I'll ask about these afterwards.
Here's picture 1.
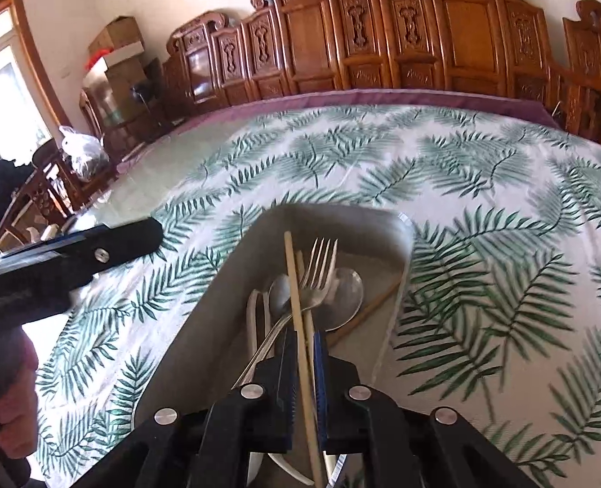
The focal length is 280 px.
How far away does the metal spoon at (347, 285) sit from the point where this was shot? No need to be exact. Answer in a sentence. Along the camera's viewing axis, the metal spoon at (347, 285) is 20 centimeters out.
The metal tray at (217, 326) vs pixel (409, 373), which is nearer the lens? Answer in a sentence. Between pixel (409, 373) and the metal tray at (217, 326), the nearer to the camera turns out to be pixel (409, 373).
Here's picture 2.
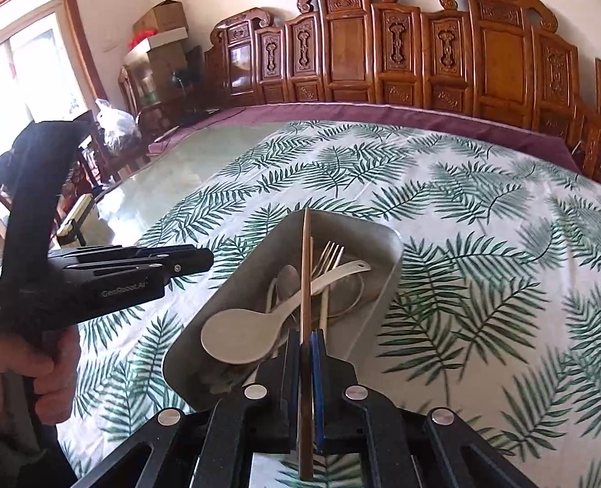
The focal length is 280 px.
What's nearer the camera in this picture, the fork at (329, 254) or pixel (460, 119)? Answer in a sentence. Looking at the fork at (329, 254) and pixel (460, 119), the camera sits closer to the fork at (329, 254).
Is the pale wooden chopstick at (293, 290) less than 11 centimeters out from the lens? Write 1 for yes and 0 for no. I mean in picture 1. 0
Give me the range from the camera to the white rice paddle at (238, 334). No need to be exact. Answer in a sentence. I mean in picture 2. Along the camera's viewing axis, the white rice paddle at (238, 334) is 20 centimeters out.
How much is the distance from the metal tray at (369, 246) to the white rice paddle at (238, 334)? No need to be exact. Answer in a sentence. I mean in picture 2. As the crow flies, the metal tray at (369, 246) to the white rice paddle at (238, 334) is 15 centimeters.
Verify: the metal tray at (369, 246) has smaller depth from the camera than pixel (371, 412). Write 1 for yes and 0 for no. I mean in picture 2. 0
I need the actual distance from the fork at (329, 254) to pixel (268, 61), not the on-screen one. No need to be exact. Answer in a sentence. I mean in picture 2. The direct distance between the fork at (329, 254) and pixel (268, 61) works out to 150 centimeters.
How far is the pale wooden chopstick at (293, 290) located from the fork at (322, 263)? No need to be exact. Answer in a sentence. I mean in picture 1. The actual distance between the pale wooden chopstick at (293, 290) and the fork at (322, 263) is close to 3 centimeters.
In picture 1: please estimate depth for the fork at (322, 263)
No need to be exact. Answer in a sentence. Seen from the camera, the fork at (322, 263) lies at a depth of 21 centimeters.
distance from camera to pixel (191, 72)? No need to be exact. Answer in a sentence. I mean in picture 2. As far as I can tell, pixel (191, 72) is 146 centimeters from the camera.
